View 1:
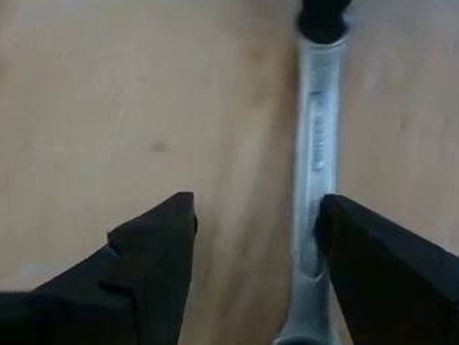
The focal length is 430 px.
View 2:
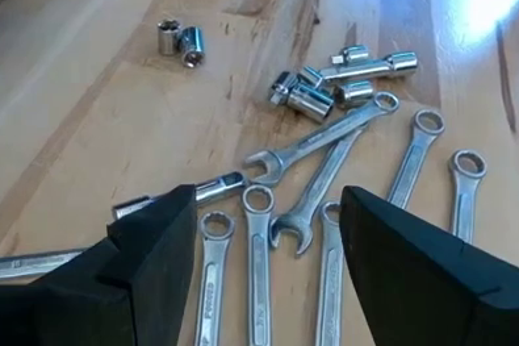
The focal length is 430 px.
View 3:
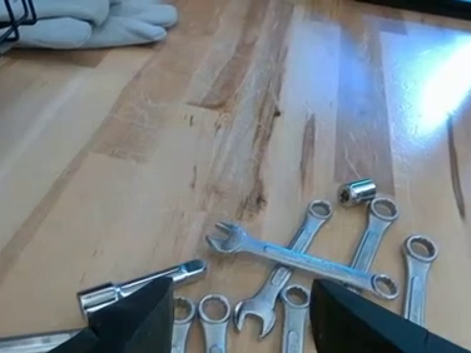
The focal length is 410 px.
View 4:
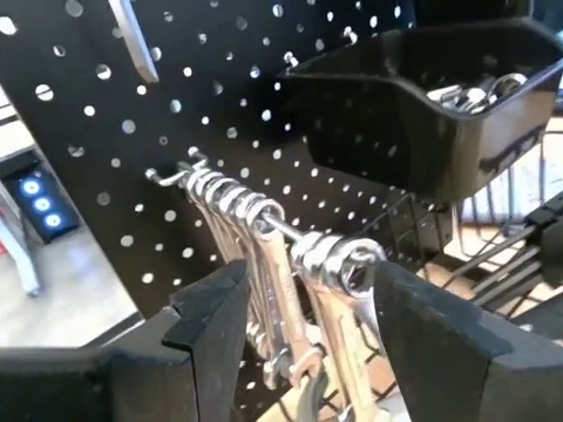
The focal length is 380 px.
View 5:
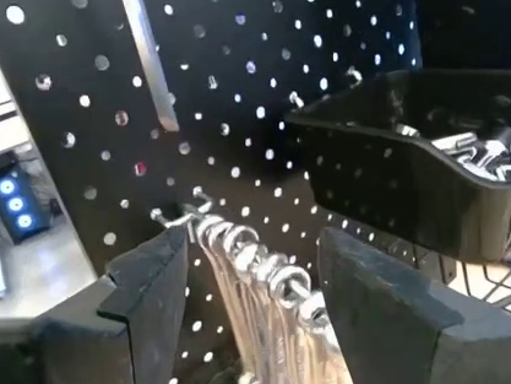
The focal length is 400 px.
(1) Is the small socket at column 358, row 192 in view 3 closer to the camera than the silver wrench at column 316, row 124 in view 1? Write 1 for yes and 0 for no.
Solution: 0
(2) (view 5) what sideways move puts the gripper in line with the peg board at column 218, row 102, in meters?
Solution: left by 0.006 m
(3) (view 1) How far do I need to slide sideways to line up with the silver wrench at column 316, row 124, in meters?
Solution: right by 0.020 m
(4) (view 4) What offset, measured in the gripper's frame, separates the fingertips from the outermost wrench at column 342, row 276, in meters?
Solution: right by 0.012 m, then up by 0.000 m, then forward by 0.003 m
